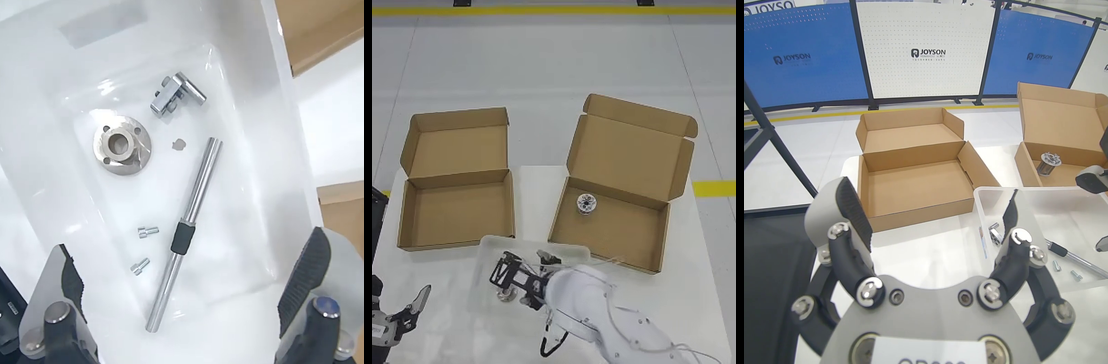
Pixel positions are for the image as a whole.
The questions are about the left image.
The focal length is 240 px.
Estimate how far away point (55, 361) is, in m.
0.067
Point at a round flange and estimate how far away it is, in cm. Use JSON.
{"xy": [121, 148], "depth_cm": 23.6}
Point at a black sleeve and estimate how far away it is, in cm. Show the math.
Position in the image: (184, 234)
Edge pixels: (177, 254), (188, 222)
Size in pixels = sqrt((188 - 177)^2 + (254 - 222)^2) = 34 px
Real size: about 3.7 cm
Depth = focal length * real size / size in pixels = 240 * 3.7 / 34 = 26.1 cm
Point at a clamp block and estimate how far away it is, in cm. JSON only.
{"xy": [174, 97], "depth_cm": 23.3}
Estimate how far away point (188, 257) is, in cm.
27.9
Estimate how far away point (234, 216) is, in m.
0.271
